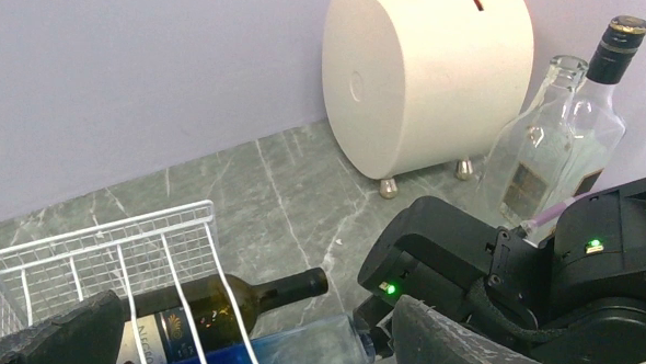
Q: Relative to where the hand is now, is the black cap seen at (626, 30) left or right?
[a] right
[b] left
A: [a] right
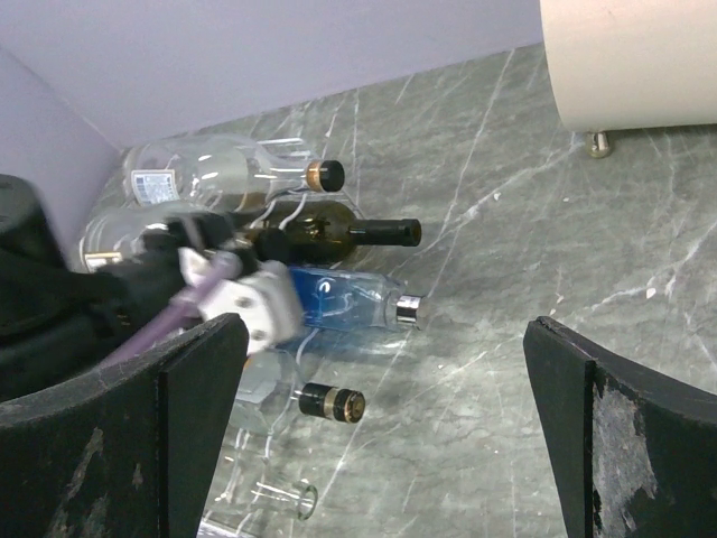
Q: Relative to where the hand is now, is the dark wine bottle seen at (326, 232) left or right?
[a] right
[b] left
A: [b] left
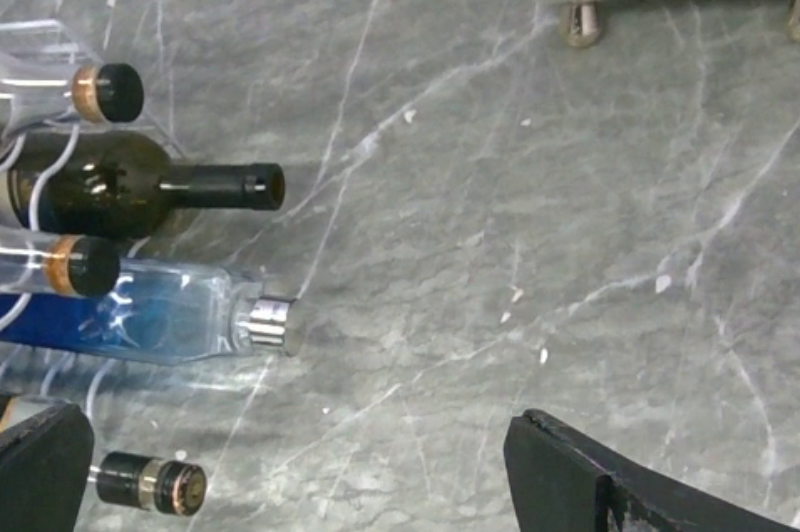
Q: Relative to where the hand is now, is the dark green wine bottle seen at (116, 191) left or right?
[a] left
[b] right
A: [a] left
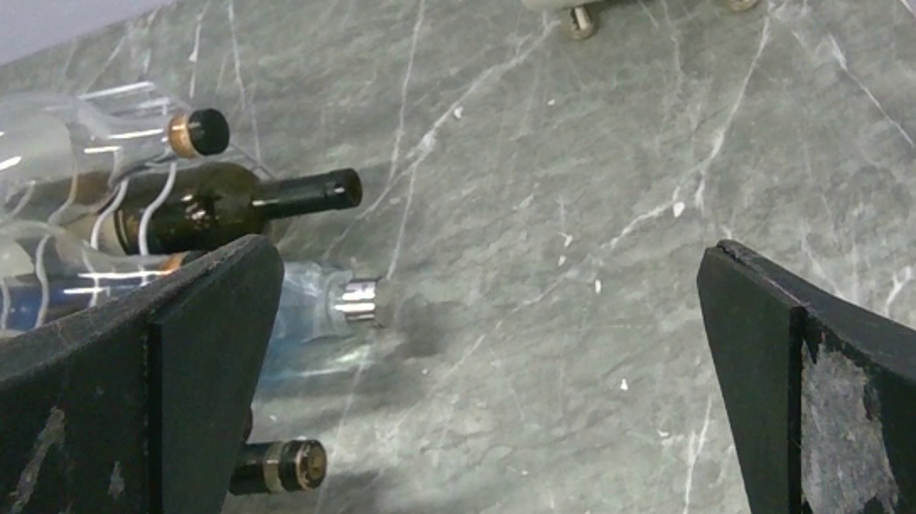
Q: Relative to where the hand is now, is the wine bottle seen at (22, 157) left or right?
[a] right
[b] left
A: [b] left
